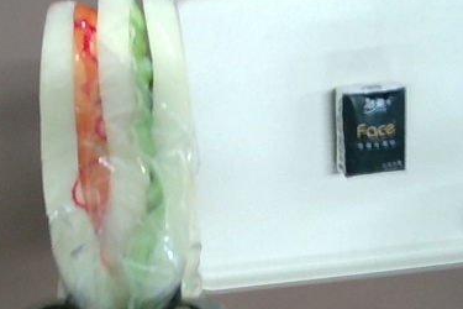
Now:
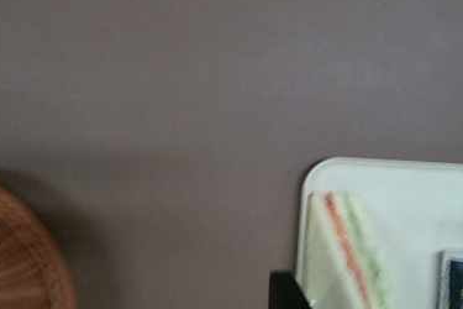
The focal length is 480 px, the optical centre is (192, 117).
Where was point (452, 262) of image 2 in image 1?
[344, 99]
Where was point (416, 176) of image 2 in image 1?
[297, 0]
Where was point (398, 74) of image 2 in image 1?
out of view
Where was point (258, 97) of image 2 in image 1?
out of view
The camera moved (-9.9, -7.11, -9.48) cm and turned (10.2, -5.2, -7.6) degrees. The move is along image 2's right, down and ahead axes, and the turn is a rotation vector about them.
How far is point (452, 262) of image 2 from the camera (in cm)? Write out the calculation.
Same point in image 1: (344, 99)
Lens distortion: small
Corrected for the turn = (344, 99) rotated by (-10.2, 5.2, 7.6) degrees = (391, 210)
Shift in x = 391 - 452 = -61 px
Pixels from centre = 391 - 192 = 199 px
Depth = (focal length * move right - pixels from centre * move ahead) / shift = (480 * (-9.9) - 199 * (-9.48)) / (-61) = (-4752 - (-1886.52)) / (-61) = -2865.48 / (-61) = 47.0 cm
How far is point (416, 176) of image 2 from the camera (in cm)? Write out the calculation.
Same point in image 1: (297, 0)
Lens distortion: small
Corrected for the turn = (297, 0) rotated by (-10.2, 5.2, 7.6) degrees = (350, 103)
Shift in y = 103 - 176 = -73 px
Pixels from centre = 103 - 117 = -14 px
Depth = (focal length * move down - pixels from centre * move ahead) / shift = (480 * (-7.11) - (-14) * (-9.48)) / (-73) = (-3412.8 - 132.72) / (-73) = -3545.52 / (-73) = 48.6 cm
